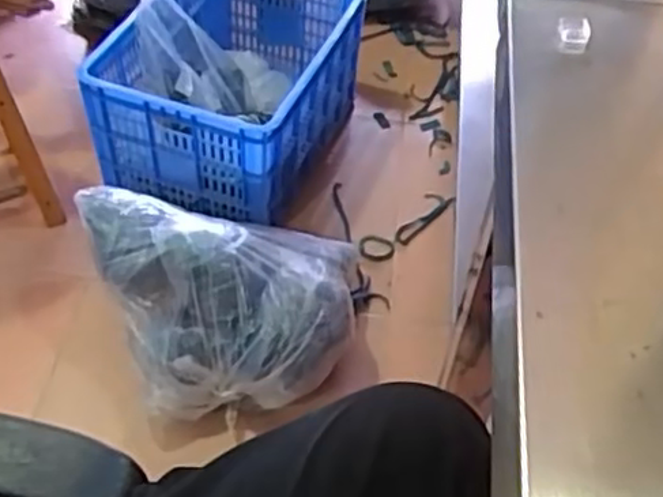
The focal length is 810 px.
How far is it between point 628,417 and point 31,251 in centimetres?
124.1

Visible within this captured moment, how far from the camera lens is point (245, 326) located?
114.3cm

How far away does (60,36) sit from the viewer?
1961 millimetres

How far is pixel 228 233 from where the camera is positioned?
116.0cm

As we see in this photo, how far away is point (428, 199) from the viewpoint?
1.594 meters

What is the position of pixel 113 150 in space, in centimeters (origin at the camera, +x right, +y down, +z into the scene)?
(-39.5, -17.8, 146.0)

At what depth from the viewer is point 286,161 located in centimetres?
139.1

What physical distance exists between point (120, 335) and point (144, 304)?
18.0cm

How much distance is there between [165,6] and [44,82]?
52.1 centimetres

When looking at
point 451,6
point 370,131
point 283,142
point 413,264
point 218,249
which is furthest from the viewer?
point 451,6

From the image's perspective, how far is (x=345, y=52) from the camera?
5.108 ft

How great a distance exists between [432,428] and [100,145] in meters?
1.119

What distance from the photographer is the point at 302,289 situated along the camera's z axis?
1.167 m

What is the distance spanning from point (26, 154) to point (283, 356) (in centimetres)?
63.4

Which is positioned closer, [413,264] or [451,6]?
[413,264]

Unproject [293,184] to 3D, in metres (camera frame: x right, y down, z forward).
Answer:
(-0.070, -0.117, 1.472)

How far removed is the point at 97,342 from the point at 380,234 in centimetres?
54.9

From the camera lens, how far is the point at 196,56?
1.537 metres

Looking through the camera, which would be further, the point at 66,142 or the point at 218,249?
the point at 66,142

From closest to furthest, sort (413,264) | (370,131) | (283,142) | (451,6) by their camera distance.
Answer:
1. (283,142)
2. (413,264)
3. (370,131)
4. (451,6)

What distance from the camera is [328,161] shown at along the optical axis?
163.5 cm

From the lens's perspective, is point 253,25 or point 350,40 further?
point 253,25

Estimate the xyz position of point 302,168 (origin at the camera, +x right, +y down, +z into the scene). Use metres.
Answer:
(-0.053, -0.149, 1.500)
